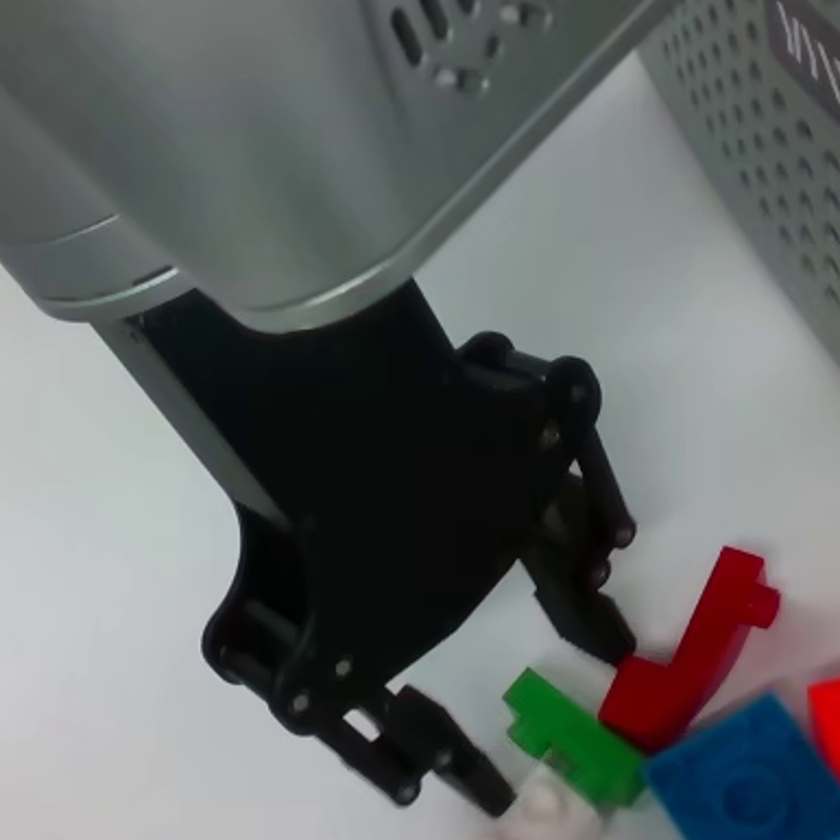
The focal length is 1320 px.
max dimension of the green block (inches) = 1.4
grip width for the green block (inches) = 0.5
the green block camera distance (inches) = 11.0
